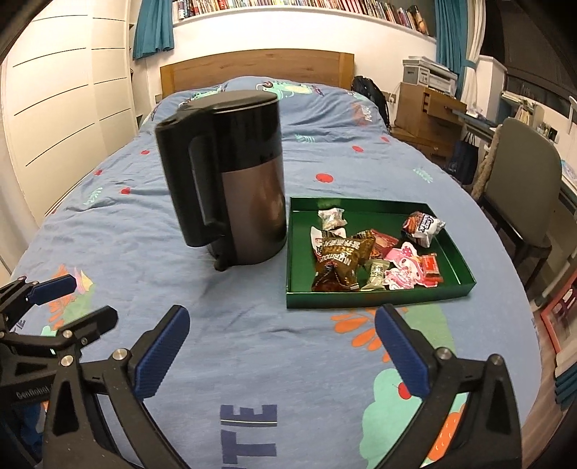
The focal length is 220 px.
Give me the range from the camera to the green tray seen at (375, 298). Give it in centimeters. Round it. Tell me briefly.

Close to 26 centimeters.

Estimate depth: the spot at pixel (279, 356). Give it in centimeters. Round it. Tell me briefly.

Maybe 22 centimeters.

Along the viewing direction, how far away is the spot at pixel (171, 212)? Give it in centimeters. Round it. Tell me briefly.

The spot at pixel (171, 212) sits about 42 centimeters away.

